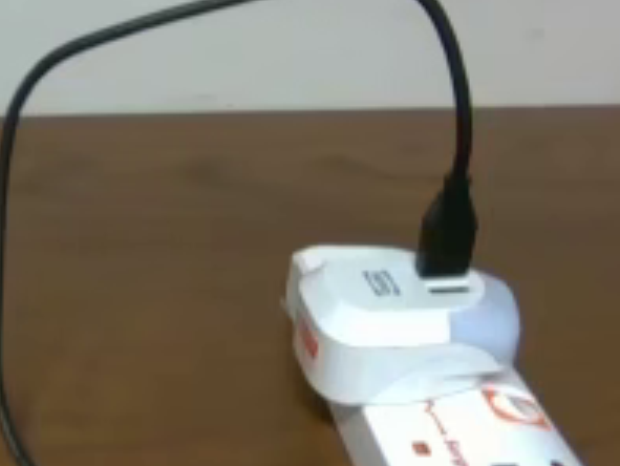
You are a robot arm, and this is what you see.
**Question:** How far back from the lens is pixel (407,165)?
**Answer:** That's 57.3 centimeters.

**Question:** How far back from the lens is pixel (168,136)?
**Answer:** That's 58.5 centimeters.

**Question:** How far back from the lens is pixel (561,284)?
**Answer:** That's 48.8 centimeters.

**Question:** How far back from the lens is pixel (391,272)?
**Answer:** That's 37.6 centimeters.

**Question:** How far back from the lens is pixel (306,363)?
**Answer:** That's 36.9 centimeters.

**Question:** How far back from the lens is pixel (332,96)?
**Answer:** That's 64.0 centimeters.

